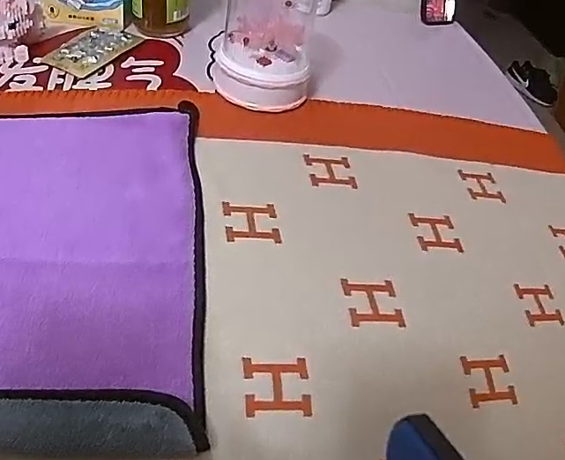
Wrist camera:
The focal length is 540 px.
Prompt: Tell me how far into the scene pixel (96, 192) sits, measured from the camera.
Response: I'd say 0.445 meters.

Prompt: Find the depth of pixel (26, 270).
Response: 0.379 meters from the camera.

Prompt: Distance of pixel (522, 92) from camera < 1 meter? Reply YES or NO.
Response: NO

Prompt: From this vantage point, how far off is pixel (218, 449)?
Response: 0.325 meters or so.

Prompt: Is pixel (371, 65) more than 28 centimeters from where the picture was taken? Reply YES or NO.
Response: YES

